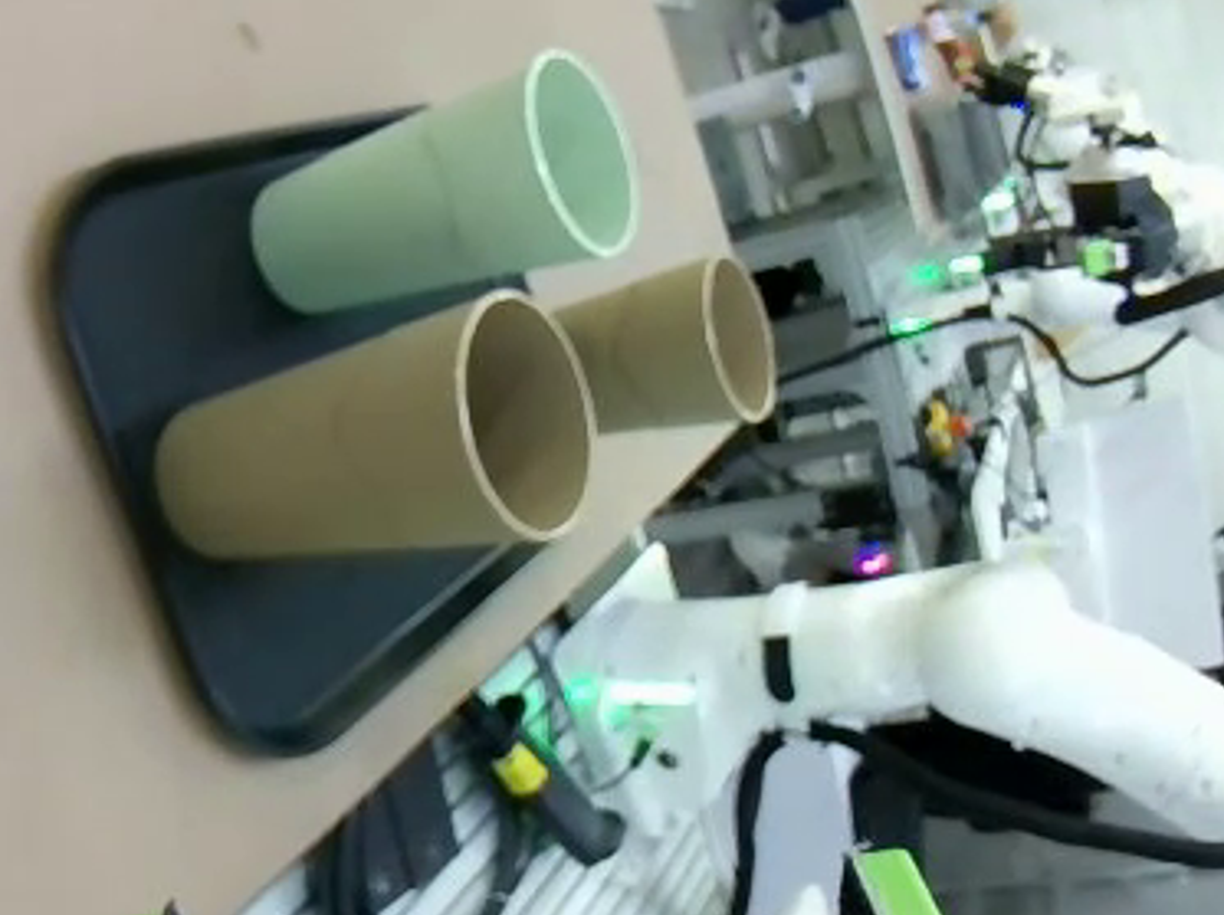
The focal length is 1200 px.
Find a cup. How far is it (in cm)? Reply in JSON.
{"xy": [500, 182], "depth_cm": 45.0}
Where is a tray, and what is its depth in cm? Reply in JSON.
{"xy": [296, 647], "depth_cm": 52.1}
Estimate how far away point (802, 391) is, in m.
2.392
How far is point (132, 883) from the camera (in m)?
0.427
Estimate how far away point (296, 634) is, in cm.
52.2
